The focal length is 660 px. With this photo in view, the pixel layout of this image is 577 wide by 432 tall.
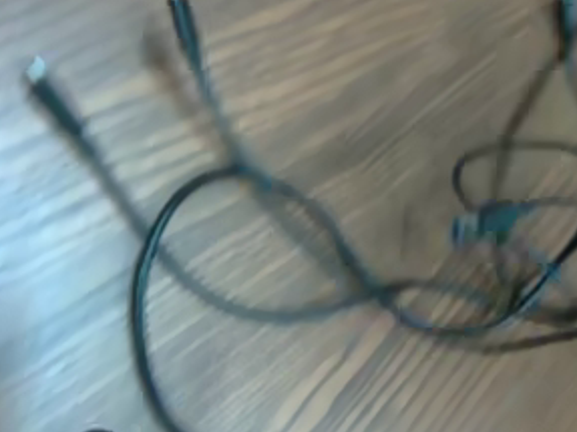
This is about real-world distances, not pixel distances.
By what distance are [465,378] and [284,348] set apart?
0.113 meters

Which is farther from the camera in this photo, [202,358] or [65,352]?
[202,358]

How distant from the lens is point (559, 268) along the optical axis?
40.5 cm

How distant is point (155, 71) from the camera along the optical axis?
0.314m

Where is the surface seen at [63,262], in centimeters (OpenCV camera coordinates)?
(-8.9, 1.9, 28.3)

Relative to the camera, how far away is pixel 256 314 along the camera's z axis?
313 millimetres

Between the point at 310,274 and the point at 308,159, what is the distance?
0.059 meters

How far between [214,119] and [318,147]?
0.056 metres

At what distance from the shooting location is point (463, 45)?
1.321 ft

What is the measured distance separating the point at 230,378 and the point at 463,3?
0.273 m

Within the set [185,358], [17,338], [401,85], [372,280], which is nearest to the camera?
[17,338]

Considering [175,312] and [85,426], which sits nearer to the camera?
[85,426]

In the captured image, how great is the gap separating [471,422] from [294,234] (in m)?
0.148

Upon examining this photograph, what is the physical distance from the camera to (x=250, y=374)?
30.6 cm

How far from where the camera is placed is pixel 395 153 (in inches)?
14.33

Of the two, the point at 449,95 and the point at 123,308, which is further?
the point at 449,95

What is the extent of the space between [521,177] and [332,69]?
144mm

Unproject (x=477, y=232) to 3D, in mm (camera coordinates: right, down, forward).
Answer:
(114, 10, 381)

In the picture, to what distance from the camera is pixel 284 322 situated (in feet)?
1.044

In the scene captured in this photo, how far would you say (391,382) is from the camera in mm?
337

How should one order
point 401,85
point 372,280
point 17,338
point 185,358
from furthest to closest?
point 401,85, point 372,280, point 185,358, point 17,338

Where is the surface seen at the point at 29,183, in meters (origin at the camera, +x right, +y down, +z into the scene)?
(-0.102, -0.013, 0.283)

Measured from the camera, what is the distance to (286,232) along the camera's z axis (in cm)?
32.7
